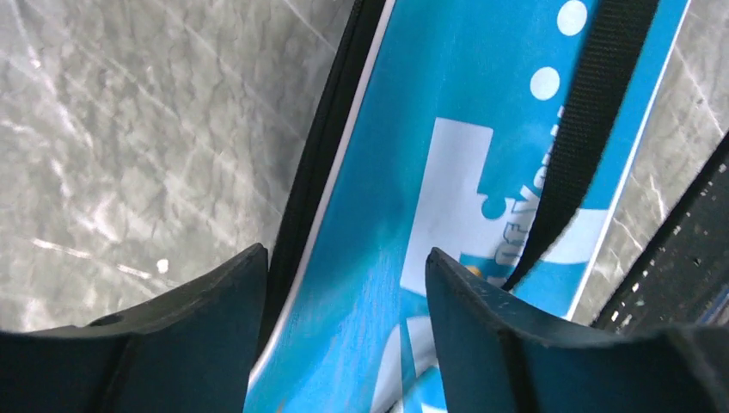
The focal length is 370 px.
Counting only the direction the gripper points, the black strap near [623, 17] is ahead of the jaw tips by 0.067 m.
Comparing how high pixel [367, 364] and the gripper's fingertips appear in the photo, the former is lower.
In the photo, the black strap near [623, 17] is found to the right of the gripper.
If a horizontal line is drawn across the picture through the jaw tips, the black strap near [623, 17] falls above it.
